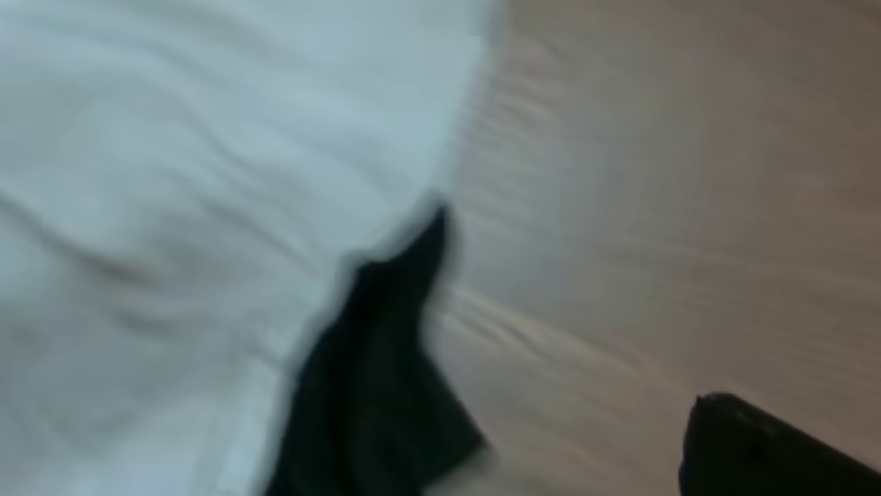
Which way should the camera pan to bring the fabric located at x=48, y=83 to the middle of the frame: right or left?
left
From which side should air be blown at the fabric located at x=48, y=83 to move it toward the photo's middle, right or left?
left
